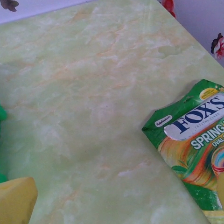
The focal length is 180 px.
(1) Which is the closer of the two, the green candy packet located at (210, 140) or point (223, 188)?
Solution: Point (223, 188) sits closer.
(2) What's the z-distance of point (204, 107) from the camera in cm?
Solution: Approximately 21.9cm.
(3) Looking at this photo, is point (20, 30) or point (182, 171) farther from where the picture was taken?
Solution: Farther: point (20, 30)
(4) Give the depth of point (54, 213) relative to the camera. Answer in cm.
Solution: I'd say 19.2cm.
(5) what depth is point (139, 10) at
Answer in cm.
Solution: 37.1cm, roughly.
